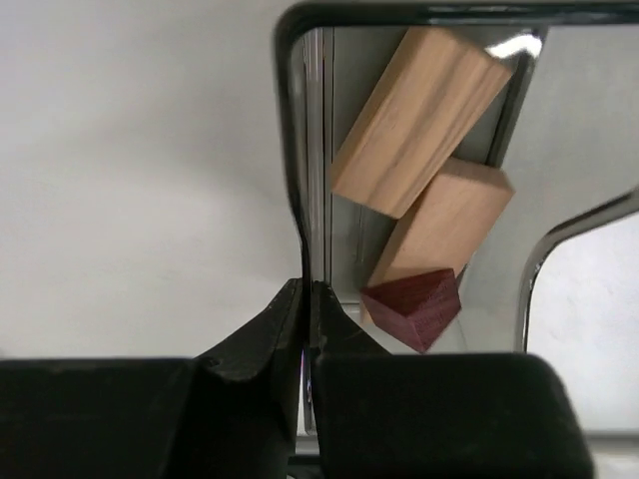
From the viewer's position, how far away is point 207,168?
167mm

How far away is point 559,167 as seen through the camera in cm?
14.5

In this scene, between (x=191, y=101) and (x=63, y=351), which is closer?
(x=191, y=101)

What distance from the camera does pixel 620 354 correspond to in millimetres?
215

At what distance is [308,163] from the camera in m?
0.159

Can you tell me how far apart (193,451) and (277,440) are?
3.7 centimetres

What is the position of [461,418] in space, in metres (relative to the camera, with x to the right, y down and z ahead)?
(0.011, 0.014, 0.030)

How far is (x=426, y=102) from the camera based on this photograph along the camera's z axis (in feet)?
0.376

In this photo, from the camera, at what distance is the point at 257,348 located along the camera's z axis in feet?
0.271

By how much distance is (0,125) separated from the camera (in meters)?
0.165

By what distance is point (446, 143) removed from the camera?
122 millimetres

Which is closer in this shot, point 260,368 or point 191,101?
point 260,368

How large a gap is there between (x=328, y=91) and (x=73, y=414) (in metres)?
0.129

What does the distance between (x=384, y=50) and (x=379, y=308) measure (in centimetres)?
9.9

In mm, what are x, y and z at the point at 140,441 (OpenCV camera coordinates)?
(-14, 15, 30)

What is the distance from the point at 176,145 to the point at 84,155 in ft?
0.148

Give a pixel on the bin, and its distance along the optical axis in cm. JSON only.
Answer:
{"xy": [318, 150], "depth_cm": 15.4}
